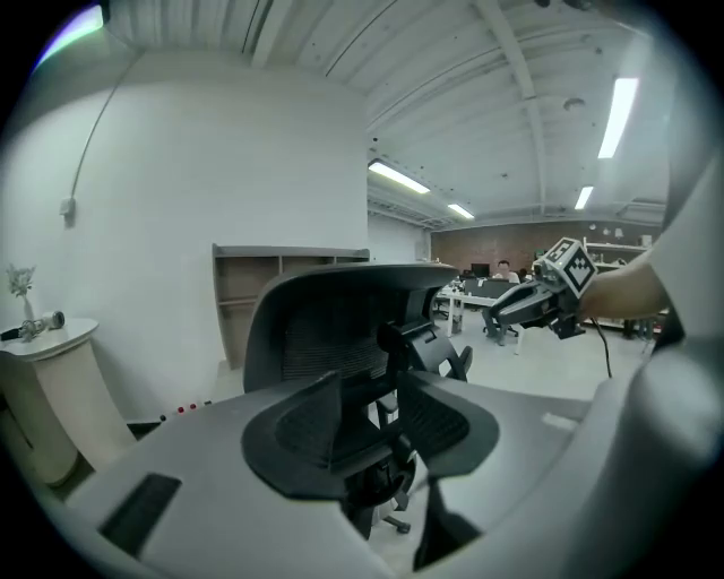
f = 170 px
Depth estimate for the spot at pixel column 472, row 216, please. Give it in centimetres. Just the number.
384.7
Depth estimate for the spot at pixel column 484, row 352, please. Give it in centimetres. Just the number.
213.4
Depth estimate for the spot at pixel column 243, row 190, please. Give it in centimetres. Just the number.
76.8
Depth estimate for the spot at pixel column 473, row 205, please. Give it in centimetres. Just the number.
395.3
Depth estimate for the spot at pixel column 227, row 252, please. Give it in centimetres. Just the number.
73.6
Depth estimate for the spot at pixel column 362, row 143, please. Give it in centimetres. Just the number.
119.6
